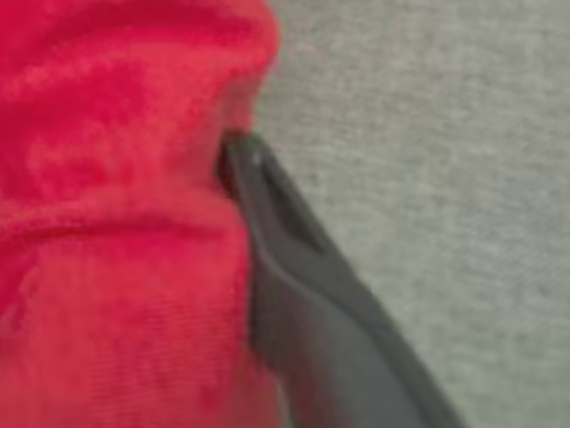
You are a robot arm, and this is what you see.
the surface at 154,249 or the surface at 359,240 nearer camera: the surface at 154,249
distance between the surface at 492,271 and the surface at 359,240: 2 centimetres
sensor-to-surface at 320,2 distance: 12 centimetres
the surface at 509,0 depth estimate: 13 centimetres
